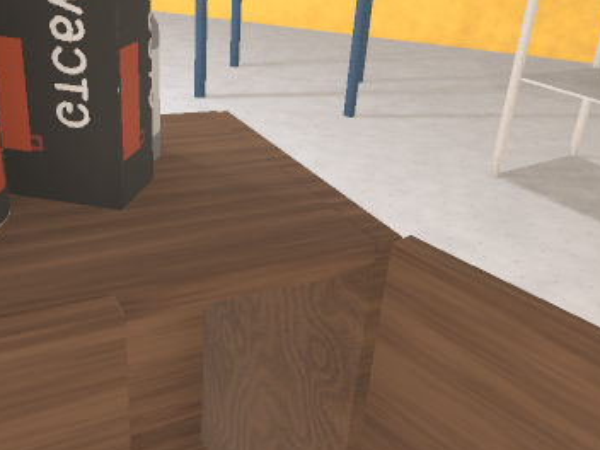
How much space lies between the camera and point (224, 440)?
0.55m

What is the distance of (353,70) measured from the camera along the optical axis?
5.185 ft

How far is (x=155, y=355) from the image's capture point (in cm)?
53.6

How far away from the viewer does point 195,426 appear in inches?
23.28

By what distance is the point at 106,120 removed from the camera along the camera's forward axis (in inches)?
11.67

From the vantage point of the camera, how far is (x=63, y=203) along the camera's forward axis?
1.040ft

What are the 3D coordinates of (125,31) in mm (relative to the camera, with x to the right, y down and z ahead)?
(-76, -84, 289)

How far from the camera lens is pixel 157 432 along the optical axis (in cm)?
57.2

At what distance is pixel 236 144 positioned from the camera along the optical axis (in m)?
0.41

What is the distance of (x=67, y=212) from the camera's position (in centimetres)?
30.9
